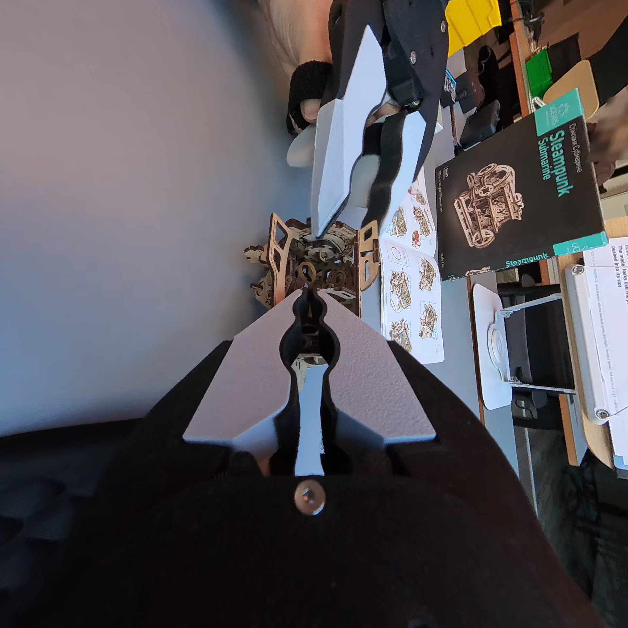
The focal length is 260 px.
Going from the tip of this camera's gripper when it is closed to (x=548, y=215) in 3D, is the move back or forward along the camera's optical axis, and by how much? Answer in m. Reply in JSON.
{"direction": "forward", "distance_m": 0.152}

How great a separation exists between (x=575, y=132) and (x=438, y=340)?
11.11 inches

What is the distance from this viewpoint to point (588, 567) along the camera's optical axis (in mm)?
3787

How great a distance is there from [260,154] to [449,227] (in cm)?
31.2

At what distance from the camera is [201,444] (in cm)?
6.4

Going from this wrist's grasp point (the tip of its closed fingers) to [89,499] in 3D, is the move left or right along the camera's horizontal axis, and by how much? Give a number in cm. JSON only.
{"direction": "left", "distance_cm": 9.1}

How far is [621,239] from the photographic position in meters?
0.360

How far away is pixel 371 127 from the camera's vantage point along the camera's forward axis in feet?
0.615

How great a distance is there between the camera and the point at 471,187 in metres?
0.384

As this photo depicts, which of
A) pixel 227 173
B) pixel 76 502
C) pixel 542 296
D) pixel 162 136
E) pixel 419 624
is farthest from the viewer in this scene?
pixel 542 296

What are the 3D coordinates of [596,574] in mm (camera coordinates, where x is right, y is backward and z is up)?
(3983, -3712, -3670)

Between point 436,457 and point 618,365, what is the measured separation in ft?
1.515

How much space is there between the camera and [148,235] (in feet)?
0.498

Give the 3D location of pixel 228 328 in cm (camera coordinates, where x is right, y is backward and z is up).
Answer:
(-5.7, -17.6, -1.0)

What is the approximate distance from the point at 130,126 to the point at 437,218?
406 millimetres

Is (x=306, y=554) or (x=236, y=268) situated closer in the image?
(x=306, y=554)

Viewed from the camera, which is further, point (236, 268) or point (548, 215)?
point (548, 215)

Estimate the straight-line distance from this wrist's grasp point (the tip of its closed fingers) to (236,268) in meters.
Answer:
0.065

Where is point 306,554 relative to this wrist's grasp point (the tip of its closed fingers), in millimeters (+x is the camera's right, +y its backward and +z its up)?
(0, 110, -53)

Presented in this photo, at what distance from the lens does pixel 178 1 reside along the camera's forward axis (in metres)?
0.182

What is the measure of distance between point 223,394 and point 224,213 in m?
0.149

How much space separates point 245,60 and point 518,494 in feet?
0.998

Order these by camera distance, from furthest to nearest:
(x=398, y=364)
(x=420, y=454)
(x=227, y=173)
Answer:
(x=227, y=173) > (x=398, y=364) > (x=420, y=454)

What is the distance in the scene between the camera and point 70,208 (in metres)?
0.131

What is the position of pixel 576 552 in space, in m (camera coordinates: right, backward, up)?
(3.805, -3.815, -3.450)

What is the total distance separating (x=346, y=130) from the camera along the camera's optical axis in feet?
0.434
